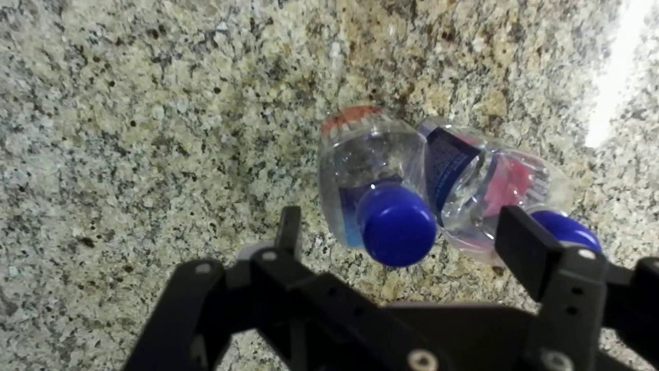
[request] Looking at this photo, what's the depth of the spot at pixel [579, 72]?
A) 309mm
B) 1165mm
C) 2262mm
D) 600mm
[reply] A
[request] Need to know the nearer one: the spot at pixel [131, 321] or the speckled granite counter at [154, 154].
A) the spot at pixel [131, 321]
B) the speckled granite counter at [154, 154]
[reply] B
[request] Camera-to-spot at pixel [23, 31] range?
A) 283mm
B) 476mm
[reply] A
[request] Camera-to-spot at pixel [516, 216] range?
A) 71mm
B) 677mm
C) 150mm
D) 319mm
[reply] C
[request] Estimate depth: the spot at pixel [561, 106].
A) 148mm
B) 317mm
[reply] B
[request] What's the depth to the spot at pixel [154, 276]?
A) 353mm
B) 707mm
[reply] A
